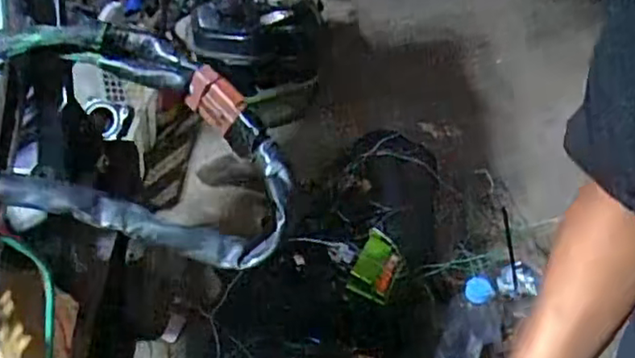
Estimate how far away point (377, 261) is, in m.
1.040
